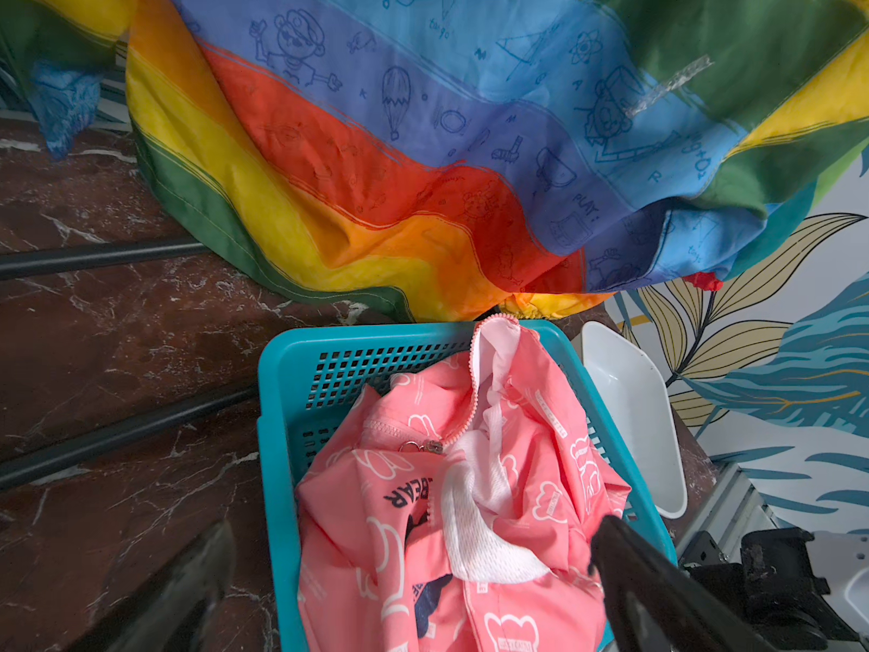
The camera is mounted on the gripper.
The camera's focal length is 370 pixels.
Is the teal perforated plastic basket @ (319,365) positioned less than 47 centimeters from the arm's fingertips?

Yes.

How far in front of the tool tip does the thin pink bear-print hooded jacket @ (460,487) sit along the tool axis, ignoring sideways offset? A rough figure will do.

8 centimeters.

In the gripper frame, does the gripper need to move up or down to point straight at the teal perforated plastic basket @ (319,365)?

Down.

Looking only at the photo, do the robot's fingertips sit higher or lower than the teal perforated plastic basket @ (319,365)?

Lower.

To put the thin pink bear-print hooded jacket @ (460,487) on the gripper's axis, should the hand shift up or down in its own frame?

Down.

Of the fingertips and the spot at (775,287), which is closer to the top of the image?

The spot at (775,287).

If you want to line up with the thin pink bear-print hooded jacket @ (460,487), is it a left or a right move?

Right.

